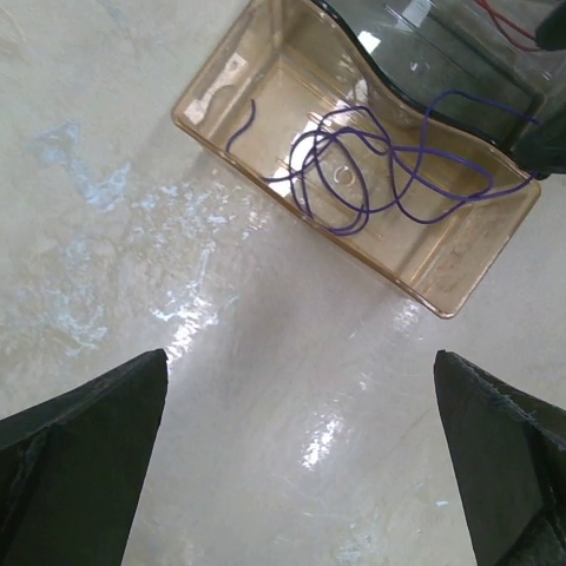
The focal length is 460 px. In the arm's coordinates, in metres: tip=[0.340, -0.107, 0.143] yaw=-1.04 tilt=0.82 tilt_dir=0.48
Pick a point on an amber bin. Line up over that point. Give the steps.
Amber bin: at (287, 56)
Where the gripper would land: (298, 321)
Offset right in the image ≈ -0.007 m
Offset up in the image ≈ 0.156 m
Image right, in the arm's axes = (cos(yaw), sin(yaw)) = (cos(-1.04), sin(-1.04)) = (0.506, -0.862)
Image up, in the arm's axes = (-sin(yaw), cos(yaw)) = (0.862, 0.506)
Move = offset right × image right + offset up × image up = -0.007 × (0.506, -0.862) + 0.156 × (0.862, 0.506) = (0.131, 0.085) m
Goal = tip + move = (0.340, -0.107) + (0.131, 0.085) = (0.471, -0.022) m
Length of the move = √(0.131² + 0.085²) = 0.156 m
Lined up before moving (within 0.02 m)? 0.156 ≥ 0.02, so no
